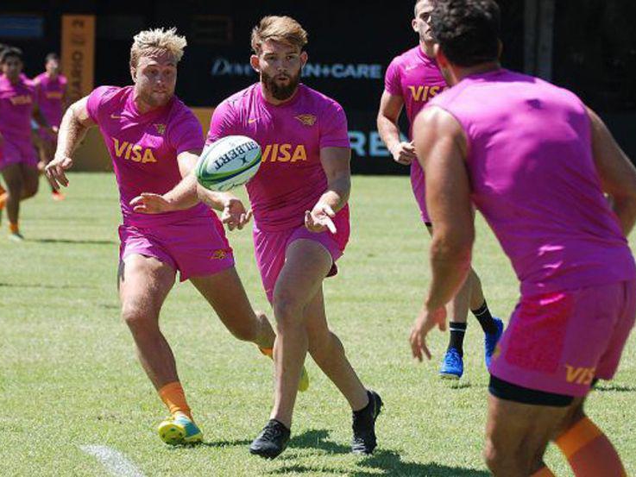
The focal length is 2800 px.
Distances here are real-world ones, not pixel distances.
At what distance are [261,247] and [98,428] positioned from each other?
133 centimetres

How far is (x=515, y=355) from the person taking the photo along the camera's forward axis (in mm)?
9491

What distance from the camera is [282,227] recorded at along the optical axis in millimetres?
14733

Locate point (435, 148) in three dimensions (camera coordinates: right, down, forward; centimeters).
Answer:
(40, -30, 943)

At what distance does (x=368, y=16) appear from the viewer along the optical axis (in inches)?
2774

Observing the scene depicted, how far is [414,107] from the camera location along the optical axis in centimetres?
1827

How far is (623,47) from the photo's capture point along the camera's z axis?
249 ft

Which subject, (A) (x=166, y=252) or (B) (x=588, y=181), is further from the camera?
(A) (x=166, y=252)

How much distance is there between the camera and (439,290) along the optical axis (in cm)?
967

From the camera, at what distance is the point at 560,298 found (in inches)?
370

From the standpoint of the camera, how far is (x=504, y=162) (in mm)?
9357

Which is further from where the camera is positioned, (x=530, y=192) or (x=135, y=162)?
(x=135, y=162)

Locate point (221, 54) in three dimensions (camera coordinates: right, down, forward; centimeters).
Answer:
(-241, -458, 6967)

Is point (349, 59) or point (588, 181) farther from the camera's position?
point (349, 59)

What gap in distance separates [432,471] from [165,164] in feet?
8.55

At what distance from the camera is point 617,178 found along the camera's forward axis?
984 centimetres

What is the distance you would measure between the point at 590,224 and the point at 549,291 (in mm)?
275

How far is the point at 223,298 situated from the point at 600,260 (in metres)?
6.22

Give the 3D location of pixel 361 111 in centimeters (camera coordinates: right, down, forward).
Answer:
(103, -303, 6676)

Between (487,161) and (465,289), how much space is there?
8.95 meters

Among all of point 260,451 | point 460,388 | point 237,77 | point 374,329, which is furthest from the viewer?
point 237,77

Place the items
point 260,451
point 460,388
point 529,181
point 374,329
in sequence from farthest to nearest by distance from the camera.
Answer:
point 374,329 > point 460,388 > point 260,451 > point 529,181

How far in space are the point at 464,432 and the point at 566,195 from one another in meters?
5.79
